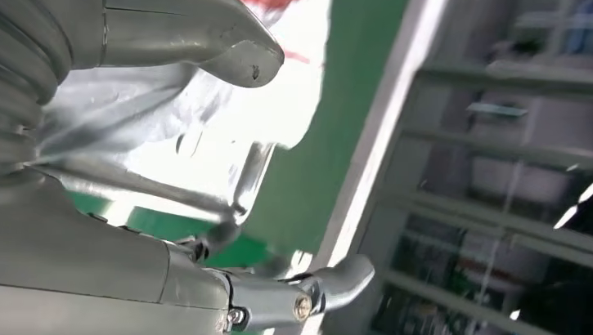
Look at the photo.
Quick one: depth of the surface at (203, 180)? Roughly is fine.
0.29 meters
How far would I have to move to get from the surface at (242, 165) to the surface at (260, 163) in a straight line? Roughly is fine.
0.02 meters
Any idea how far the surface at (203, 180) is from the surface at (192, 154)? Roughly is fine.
0.03 meters
